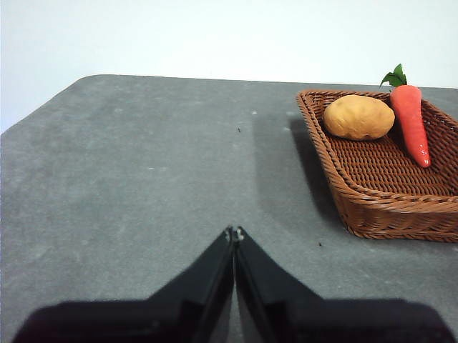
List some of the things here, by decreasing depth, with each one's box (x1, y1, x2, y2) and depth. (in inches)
1. orange toy carrot: [380, 64, 431, 167]; 17.8 in
2. yellow potato: [323, 95, 394, 140]; 17.1 in
3. brown wicker basket: [297, 89, 458, 242]; 10.1 in

